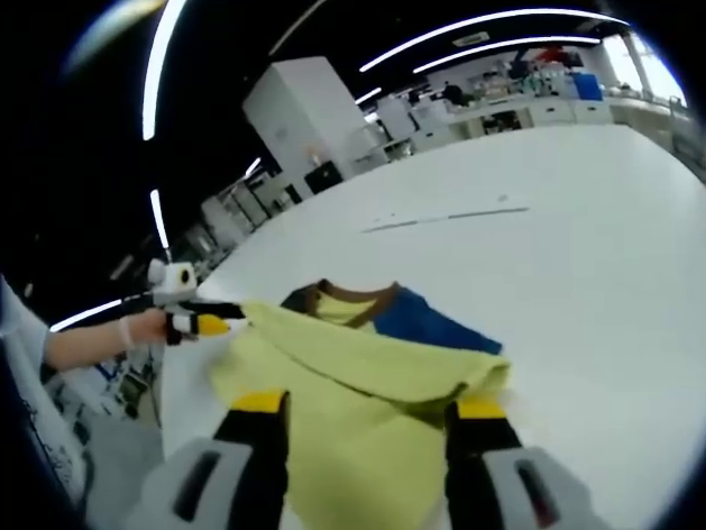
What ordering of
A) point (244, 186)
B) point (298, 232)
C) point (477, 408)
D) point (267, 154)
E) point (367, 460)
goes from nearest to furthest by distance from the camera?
point (477, 408)
point (367, 460)
point (298, 232)
point (267, 154)
point (244, 186)

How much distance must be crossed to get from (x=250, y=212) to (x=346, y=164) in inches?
146.39

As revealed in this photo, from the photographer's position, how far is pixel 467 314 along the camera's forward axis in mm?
172

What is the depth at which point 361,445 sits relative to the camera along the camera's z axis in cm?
12.0

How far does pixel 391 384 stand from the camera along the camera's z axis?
0.473 feet

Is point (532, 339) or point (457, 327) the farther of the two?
point (457, 327)

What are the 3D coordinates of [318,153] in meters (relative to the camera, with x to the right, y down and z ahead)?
(-0.417, -1.317, 2.537)

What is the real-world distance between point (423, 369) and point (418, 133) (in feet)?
7.320

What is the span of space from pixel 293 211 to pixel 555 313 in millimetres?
1243

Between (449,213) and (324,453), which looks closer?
(324,453)

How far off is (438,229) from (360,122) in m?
2.941

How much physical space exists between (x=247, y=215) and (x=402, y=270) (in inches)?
228.85

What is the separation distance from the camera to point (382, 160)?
2.549 meters

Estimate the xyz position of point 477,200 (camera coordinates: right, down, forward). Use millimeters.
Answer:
(186, -101, 312)

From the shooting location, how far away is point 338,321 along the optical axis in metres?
0.244

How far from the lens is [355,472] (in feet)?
0.346

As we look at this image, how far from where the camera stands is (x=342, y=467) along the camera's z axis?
0.365 feet

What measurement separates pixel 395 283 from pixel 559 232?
0.622 feet

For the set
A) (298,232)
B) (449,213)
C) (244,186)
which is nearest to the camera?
(449,213)

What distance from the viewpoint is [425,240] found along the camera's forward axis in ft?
0.978

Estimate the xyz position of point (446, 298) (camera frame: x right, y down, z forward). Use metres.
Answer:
(0.085, 0.029, 0.201)

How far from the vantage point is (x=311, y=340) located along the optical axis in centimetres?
22.7

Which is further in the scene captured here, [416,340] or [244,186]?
[244,186]
